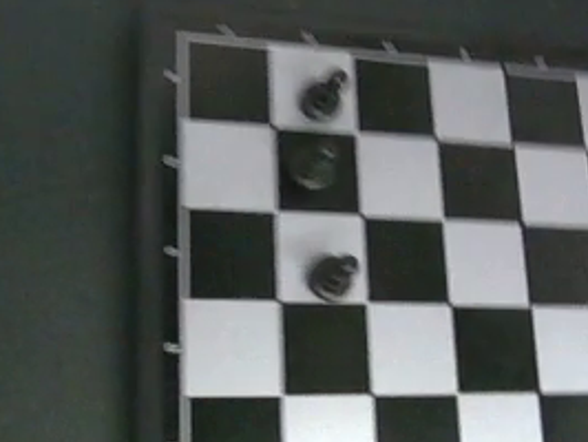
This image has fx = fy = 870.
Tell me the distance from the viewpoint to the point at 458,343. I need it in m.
0.304
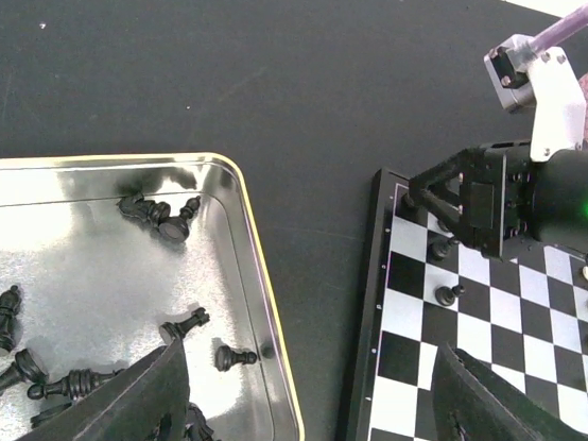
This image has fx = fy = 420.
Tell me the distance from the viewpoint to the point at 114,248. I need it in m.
0.266
